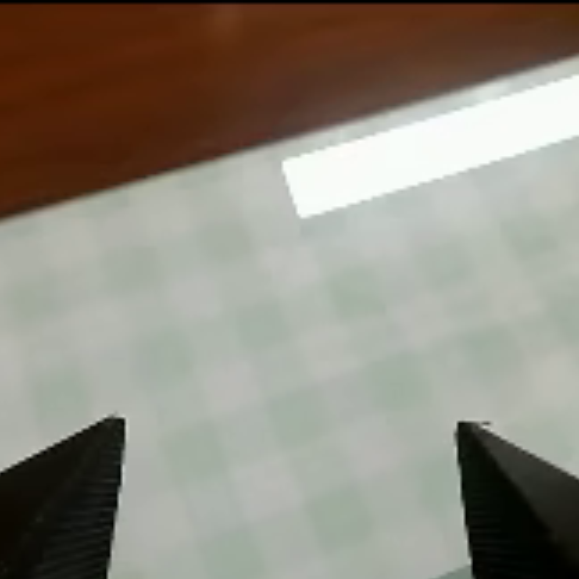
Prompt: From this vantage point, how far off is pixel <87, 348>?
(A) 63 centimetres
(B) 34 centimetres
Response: (A) 63 centimetres

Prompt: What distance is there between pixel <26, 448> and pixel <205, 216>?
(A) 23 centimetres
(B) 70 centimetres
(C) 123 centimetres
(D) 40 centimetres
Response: (A) 23 centimetres

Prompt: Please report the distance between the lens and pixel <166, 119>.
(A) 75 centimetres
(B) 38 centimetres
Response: (A) 75 centimetres

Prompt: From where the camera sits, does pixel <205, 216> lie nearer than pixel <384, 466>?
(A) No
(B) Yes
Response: (A) No

